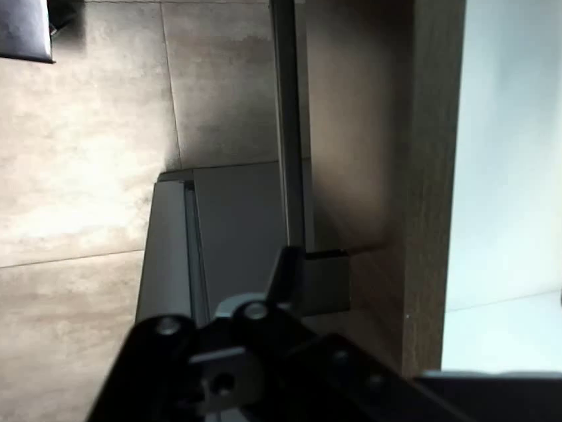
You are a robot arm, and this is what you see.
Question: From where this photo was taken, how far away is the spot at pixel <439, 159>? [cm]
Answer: About 18 centimetres.

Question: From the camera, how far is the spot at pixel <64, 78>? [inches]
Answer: About 35 inches.

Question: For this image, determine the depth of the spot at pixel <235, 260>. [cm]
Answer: About 58 centimetres.

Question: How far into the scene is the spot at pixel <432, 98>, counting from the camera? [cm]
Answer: About 17 centimetres.

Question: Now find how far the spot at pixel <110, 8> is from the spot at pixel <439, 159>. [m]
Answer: About 0.84 metres.

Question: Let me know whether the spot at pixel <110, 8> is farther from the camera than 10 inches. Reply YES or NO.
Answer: YES.

